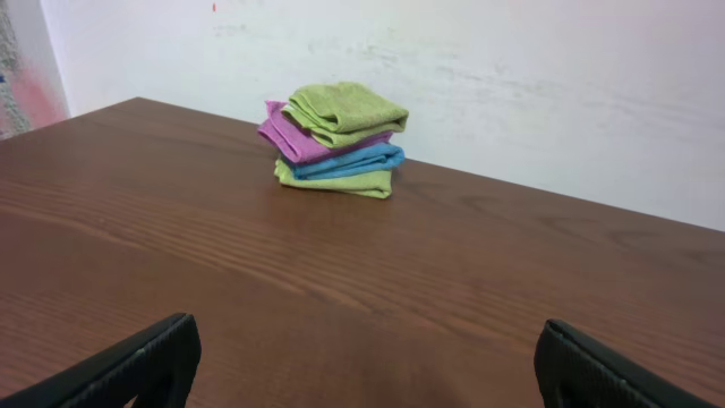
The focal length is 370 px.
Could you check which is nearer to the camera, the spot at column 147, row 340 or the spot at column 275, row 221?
The spot at column 147, row 340.
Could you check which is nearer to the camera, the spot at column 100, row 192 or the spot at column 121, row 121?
The spot at column 100, row 192.
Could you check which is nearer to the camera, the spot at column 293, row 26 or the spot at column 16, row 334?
The spot at column 16, row 334.
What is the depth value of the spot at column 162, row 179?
Approximately 18.0 in.
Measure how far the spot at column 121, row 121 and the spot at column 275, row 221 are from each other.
Approximately 14.4 in.
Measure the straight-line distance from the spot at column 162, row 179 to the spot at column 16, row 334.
Approximately 9.2 in.
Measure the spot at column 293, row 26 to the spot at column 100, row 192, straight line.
Approximately 15.1 in.
